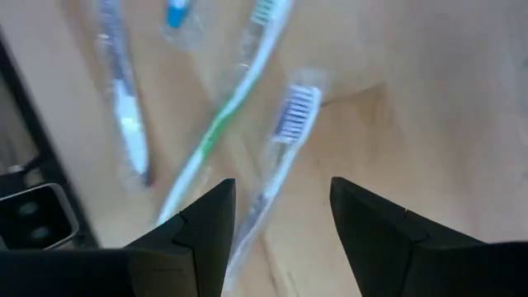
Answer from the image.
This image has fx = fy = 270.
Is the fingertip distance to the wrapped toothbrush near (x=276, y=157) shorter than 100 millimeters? yes
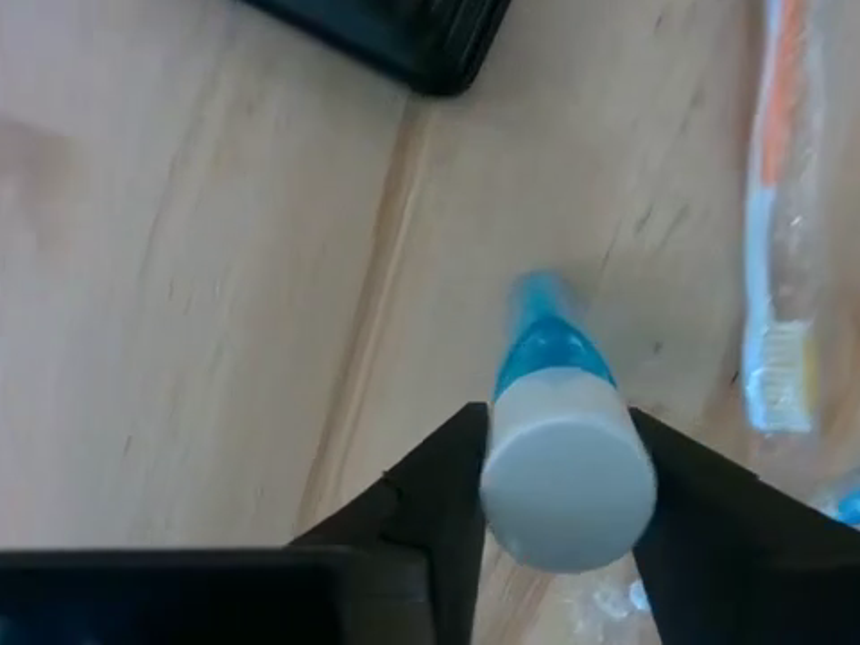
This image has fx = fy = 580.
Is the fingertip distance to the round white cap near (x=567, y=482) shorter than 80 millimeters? yes
